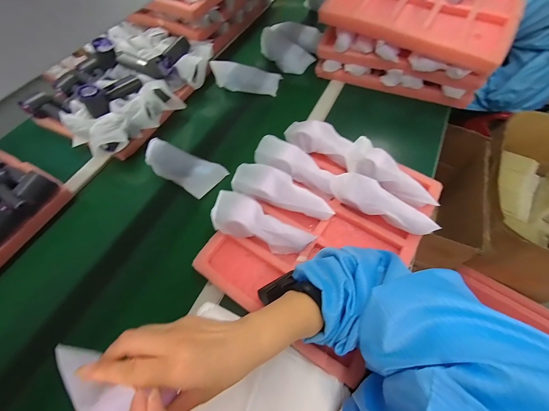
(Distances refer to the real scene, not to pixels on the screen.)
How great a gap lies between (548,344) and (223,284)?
40.0 centimetres

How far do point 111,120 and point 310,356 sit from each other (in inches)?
26.48

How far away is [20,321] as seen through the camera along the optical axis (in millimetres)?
499

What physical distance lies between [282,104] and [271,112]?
4.0cm

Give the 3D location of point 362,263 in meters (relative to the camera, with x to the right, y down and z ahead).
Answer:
(0.125, 0.082, 0.351)

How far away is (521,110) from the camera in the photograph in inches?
40.48

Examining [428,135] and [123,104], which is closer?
[123,104]

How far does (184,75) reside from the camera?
27.78 inches

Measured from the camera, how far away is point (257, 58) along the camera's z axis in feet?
3.600

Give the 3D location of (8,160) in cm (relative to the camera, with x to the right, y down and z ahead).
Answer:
(-68.0, -11.6, 63.2)

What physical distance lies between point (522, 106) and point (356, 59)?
0.861 metres

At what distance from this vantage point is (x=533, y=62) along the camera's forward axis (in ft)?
2.928

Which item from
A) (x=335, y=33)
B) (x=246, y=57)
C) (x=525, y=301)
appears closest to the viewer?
(x=335, y=33)

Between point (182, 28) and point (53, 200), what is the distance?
636mm

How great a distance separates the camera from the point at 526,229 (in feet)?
2.932

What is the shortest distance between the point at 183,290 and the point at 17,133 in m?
0.637

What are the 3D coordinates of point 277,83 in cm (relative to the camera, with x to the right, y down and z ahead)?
(0.9, -37.2, 75.5)

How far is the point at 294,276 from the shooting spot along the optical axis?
386 mm

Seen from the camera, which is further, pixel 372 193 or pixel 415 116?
pixel 415 116

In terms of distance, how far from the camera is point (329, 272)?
0.343m

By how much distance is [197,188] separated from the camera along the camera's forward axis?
0.551m

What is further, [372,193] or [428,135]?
[428,135]

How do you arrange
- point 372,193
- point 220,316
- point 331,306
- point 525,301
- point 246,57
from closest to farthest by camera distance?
point 331,306, point 220,316, point 372,193, point 525,301, point 246,57
